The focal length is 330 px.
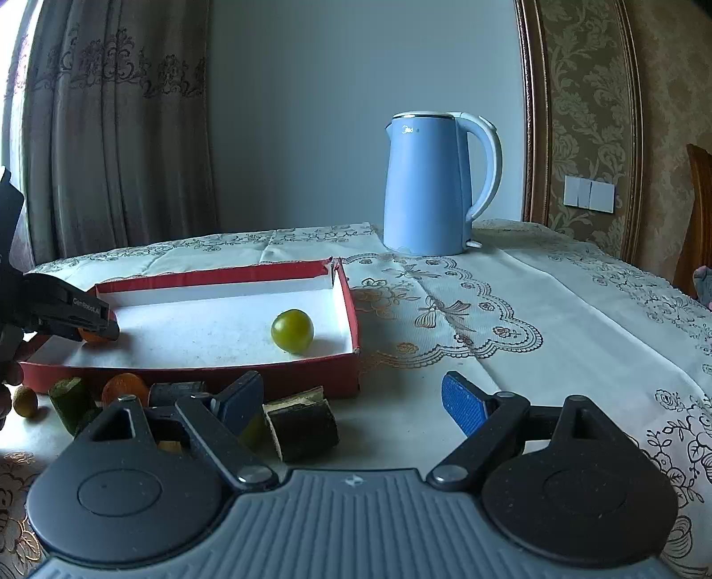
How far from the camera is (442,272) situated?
43.2 centimetres

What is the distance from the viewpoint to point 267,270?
14.23 inches

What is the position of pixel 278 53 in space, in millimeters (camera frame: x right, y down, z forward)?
(-288, -937, 1015)

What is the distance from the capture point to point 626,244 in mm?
758

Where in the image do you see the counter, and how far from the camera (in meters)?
[556,303], 0.335 meters

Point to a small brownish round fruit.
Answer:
[26, 400]

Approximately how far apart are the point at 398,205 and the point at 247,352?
0.35 m

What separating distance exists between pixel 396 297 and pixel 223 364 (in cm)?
19.5

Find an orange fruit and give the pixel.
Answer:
[126,388]

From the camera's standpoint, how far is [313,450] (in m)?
0.16

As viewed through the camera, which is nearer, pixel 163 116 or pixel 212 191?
pixel 163 116

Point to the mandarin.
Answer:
[92, 336]

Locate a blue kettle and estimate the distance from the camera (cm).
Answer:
(429,187), 47.3 cm

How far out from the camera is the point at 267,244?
0.59 meters

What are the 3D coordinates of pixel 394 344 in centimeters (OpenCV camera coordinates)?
(3.5, 4.0, 27.4)

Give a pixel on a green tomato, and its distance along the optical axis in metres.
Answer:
(293, 332), 0.250 metres

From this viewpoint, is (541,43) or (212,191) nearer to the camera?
(541,43)

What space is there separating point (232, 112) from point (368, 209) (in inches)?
27.92

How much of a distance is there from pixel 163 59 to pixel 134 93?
282 mm

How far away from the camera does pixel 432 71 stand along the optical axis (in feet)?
2.92

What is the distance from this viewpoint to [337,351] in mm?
262

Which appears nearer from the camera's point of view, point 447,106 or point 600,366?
point 600,366

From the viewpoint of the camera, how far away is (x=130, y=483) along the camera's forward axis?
45 mm
